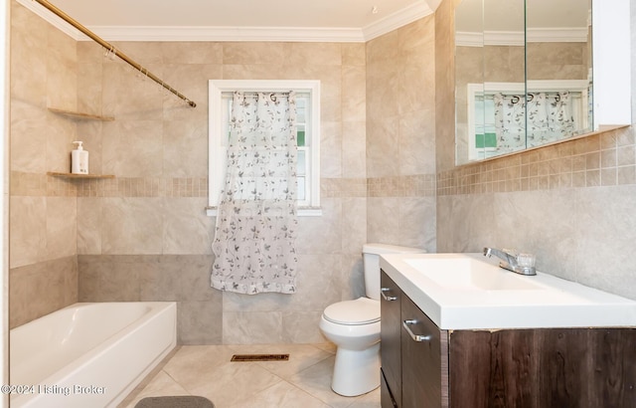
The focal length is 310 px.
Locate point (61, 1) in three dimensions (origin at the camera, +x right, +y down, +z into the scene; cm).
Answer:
(-180, -142, 214)

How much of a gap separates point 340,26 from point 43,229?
106 inches

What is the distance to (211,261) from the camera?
8.33ft

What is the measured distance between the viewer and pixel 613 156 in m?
0.86

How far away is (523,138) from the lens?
1.19m

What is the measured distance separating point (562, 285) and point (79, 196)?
3.15 metres

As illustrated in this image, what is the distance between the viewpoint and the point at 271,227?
2.48 metres

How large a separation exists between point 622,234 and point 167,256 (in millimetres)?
2707

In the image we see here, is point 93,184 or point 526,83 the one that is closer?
point 526,83

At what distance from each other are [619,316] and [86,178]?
3.21 meters

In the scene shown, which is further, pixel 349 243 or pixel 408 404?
pixel 349 243

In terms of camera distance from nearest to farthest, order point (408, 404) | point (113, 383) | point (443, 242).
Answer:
point (408, 404) < point (113, 383) < point (443, 242)

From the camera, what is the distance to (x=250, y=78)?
254cm

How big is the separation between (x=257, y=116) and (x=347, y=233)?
1.21 metres

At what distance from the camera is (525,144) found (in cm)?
118

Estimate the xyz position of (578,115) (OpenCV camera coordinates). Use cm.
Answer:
(78, -26, 92)

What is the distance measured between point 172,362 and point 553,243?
2.49 m

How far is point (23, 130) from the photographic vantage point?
201cm

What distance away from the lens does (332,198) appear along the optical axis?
2555mm

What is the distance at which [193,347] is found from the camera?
2480mm

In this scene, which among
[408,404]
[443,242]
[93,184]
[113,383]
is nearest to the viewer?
[408,404]

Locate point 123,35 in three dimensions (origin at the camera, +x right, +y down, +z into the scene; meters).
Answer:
(-1.59, -1.38, 2.49)
